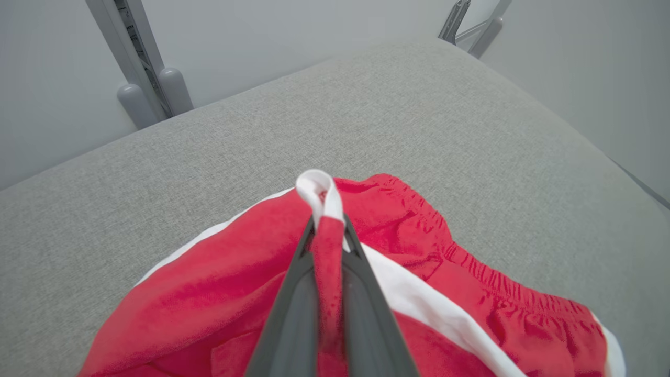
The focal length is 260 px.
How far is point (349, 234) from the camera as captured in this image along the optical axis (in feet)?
0.291

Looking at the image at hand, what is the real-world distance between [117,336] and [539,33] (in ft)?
3.792

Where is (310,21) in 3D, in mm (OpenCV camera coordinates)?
(-52, -358, 568)

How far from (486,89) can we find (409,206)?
1.006 feet

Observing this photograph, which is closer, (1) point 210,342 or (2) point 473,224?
(1) point 210,342

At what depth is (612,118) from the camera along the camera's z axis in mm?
781

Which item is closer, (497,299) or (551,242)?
(497,299)

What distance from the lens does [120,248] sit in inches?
6.44

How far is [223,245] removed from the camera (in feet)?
0.458

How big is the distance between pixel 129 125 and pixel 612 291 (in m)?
0.695

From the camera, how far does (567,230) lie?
0.241 meters

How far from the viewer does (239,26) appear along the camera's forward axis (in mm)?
475

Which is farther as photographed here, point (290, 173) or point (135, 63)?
point (135, 63)

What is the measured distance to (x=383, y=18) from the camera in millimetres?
721

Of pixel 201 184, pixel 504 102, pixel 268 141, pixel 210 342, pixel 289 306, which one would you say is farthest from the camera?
pixel 504 102

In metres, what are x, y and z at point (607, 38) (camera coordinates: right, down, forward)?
(0.796, -0.418, 0.694)

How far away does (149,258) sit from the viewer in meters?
0.163

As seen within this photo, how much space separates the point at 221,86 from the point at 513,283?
1.932 feet

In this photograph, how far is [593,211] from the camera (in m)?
0.266

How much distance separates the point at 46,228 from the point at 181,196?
90mm

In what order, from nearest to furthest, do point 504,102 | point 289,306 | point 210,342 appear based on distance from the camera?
1. point 289,306
2. point 210,342
3. point 504,102

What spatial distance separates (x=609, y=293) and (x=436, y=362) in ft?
0.742

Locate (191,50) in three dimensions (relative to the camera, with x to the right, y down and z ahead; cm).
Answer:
(-25.3, -23.3, 44.9)
